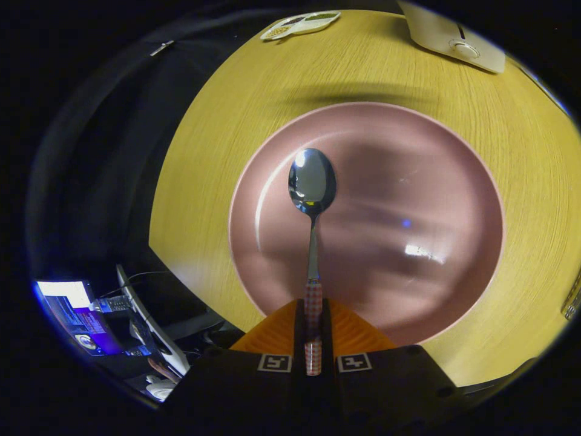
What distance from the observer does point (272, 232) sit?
0.178 m

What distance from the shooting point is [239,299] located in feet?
0.711

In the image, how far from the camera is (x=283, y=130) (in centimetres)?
15.5

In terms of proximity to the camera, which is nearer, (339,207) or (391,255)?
(391,255)

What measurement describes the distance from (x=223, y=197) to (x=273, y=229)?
94 millimetres

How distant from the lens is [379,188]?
0.463ft

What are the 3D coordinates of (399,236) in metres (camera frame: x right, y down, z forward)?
(0.082, 0.015, 0.132)

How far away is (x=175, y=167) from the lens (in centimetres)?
29.7

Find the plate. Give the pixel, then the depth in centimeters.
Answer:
[456,181], 10.7 centimeters

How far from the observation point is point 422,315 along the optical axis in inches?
4.44

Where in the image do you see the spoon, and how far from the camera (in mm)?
[312,181], 157 mm

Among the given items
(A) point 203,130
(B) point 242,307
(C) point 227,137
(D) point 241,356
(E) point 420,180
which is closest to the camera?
(D) point 241,356

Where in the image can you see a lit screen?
[74, 309]

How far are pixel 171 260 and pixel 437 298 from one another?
367 mm

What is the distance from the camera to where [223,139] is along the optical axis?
242 mm

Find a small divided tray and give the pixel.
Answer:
(301, 24)

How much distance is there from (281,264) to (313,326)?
3.02 inches

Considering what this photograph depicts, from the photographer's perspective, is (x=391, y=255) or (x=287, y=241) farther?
(x=287, y=241)

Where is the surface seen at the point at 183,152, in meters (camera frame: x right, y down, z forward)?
(-0.187, -0.130, 0.290)

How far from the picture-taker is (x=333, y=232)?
15.7 centimetres
